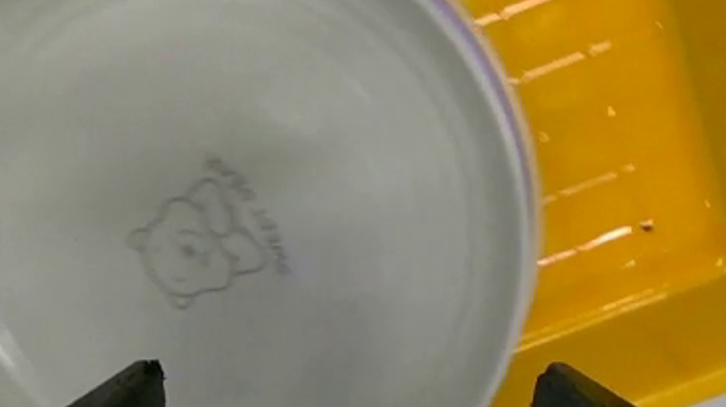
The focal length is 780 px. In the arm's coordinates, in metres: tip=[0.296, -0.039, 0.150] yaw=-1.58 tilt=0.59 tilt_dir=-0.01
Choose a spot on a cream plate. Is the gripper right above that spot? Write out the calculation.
Cream plate: at (191, 197)
Where the gripper would land: (349, 260)
Error right in the picture ≈ -0.047 m
Error up in the picture ≈ 0.019 m
Picture right, in the arm's axes = (cos(yaw), sin(yaw)) = (cos(-1.58), sin(-1.58)) = (-0.009, -1.000)
Picture up, in the arm's axes = (-sin(yaw), cos(yaw)) = (1.000, -0.009)
Move = error right * picture right + error up * picture up = -0.047 * (-0.009, -1.000) + 0.019 * (1.000, -0.009) = (0.019, 0.047) m
New position = tip + move = (0.296, -0.039) + (0.019, 0.047) = (0.315, 0.008) m
Distance to move = sqrt(0.019^2 + 0.047^2) = 0.051 m
Lined up (within 0.02 m)? 0.051 >= 0.02, so no
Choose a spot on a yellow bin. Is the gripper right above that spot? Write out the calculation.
Yellow bin: at (703, 79)
Where the gripper would land: (349, 260)
Error right in the picture ≈ 0.132 m
Error up in the picture ≈ 0.051 m
Picture right, in the arm's axes = (cos(yaw), sin(yaw)) = (cos(-1.58), sin(-1.58)) = (-0.009, -1.000)
Picture up, in the arm's axes = (-sin(yaw), cos(yaw)) = (1.000, -0.009)
Move = error right * picture right + error up * picture up = 0.132 * (-0.009, -1.000) + 0.051 * (1.000, -0.009) = (0.050, -0.132) m
New position = tip + move = (0.296, -0.039) + (0.050, -0.132) = (0.346, -0.171) m
Distance to move = sqrt(0.050^2 + (-0.132)^2) = 0.141 m
Lined up (within 0.02 m)? 0.141 >= 0.02, so no
